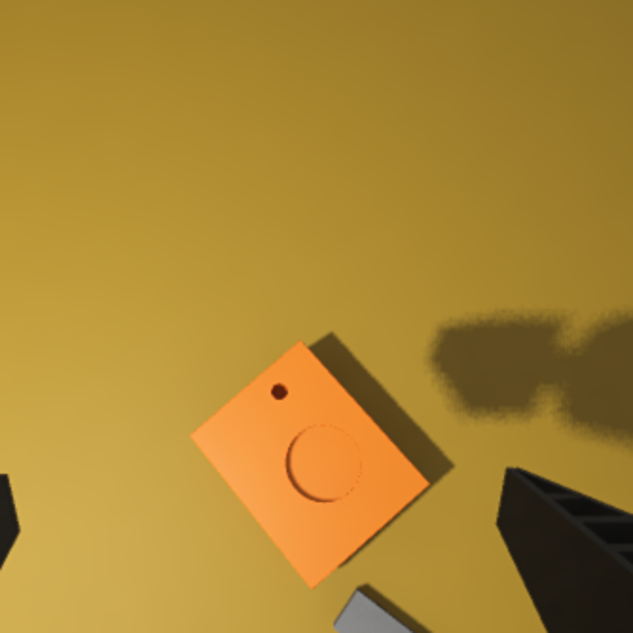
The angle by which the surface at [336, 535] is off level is 0 deg.
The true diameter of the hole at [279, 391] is 0.009 m.
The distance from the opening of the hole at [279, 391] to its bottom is 0.011 m.
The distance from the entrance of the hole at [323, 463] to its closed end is 0.004 m.
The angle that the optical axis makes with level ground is 74 deg.
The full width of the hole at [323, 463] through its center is 0.040 m.
